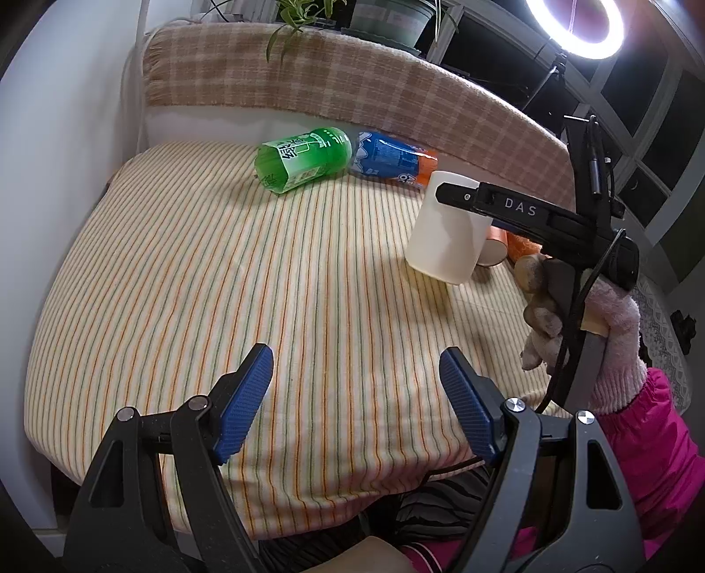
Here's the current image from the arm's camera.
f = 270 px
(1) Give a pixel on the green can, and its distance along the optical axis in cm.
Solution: x=304, y=159, 27.7 cm
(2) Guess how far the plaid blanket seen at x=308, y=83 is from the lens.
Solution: 30.1 cm
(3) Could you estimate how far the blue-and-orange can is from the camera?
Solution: 34.5 cm
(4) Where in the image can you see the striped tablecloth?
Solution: x=211, y=282
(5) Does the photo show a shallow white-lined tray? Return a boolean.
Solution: False
